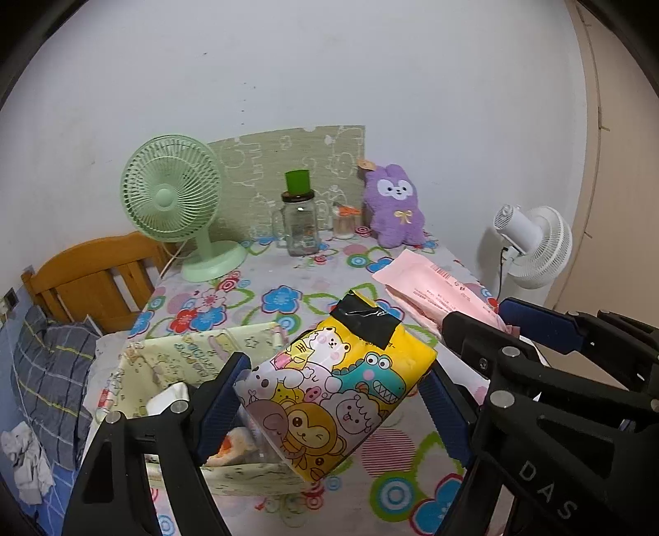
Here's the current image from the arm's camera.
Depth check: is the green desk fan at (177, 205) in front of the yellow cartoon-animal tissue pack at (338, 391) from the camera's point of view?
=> no
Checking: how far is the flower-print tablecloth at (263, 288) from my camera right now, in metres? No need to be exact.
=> Around 0.47 metres.
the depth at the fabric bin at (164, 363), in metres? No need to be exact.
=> Its depth is about 0.24 metres.
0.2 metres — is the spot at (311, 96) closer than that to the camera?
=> no
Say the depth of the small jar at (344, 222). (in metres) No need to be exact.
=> It's 0.60 metres away.
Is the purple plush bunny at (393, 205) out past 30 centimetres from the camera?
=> yes
